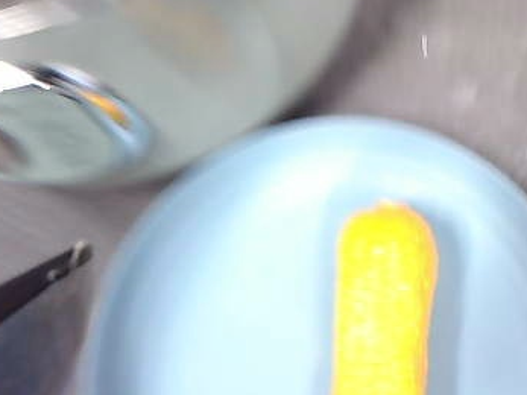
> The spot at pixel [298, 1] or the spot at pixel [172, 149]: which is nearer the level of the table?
The spot at pixel [172, 149].
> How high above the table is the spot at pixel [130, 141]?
~2.8 in.
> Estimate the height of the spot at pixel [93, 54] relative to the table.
~4.5 in.
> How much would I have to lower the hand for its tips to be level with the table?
~6.6 in.
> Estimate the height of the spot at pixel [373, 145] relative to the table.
~0.7 in.
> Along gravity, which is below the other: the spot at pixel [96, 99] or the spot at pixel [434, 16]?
The spot at pixel [434, 16].
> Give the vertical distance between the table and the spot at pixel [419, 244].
~1.5 in.
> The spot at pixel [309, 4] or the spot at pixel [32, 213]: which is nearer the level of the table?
The spot at pixel [32, 213].
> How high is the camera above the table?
~11.6 in.
